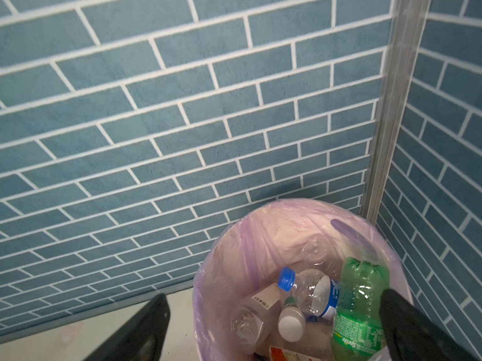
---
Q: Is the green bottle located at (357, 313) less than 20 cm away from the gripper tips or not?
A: no
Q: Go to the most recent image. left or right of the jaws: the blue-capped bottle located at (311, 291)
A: right
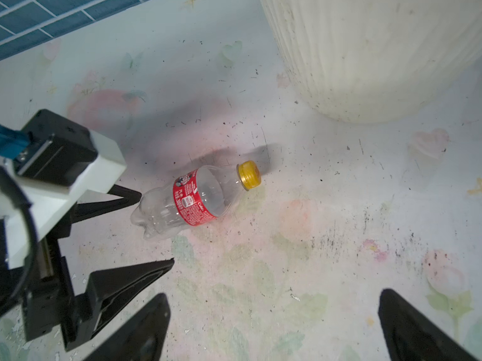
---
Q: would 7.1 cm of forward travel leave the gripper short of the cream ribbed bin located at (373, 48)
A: yes
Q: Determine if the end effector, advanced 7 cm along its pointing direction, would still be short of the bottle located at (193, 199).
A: yes
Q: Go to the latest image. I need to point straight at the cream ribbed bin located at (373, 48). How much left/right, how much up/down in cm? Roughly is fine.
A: 7 cm right and 10 cm up
